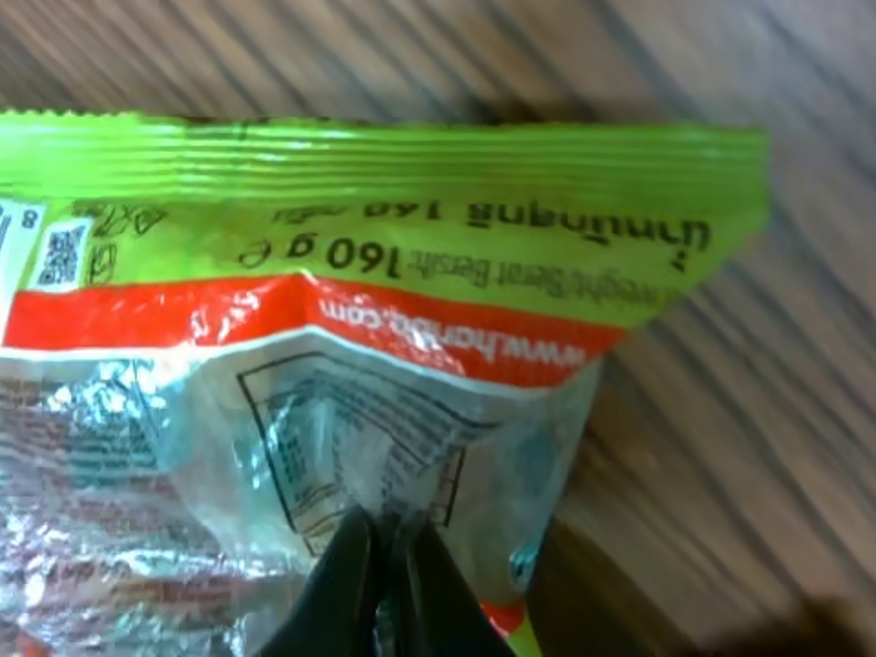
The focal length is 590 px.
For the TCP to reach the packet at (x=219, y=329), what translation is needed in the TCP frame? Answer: The move is 2.3 cm left, 3.7 cm up and 0.2 cm forward.
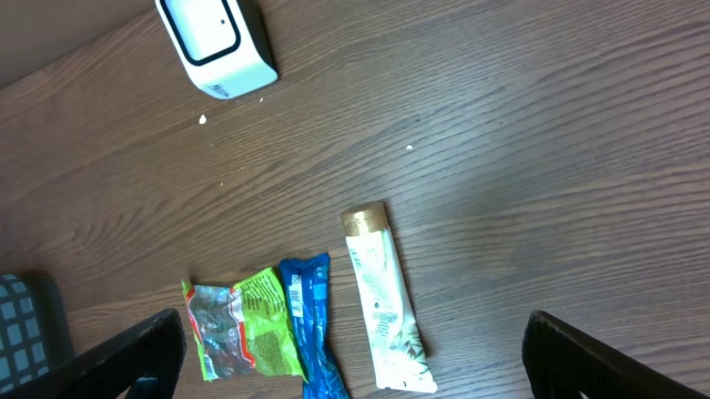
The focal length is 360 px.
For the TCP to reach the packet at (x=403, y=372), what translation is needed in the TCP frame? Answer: The move is 5.4 cm right, 25.9 cm down and 20.0 cm forward.
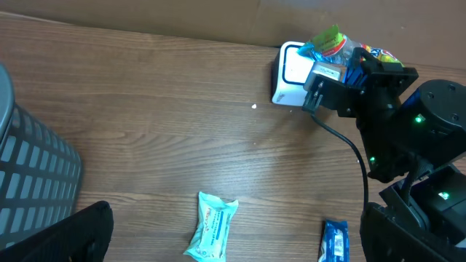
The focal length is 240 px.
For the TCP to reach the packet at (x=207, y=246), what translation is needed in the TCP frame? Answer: The move is 4.6 cm left, 29.6 cm down and 21.6 cm forward.
